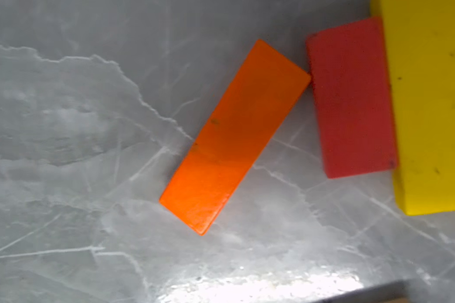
The orange block at (266, 89) less wide than 1.8 inches? Answer yes or no.
=> yes
Camera distance of the red block at (347, 52)? Round it.
=> Roughly 5 inches.
Let me know the length of the orange block at (266, 89). Round it.
=> 3 inches.
Estimate the distance from the camera to the yellow block at (419, 5). Round it.
=> It's 5 inches away.
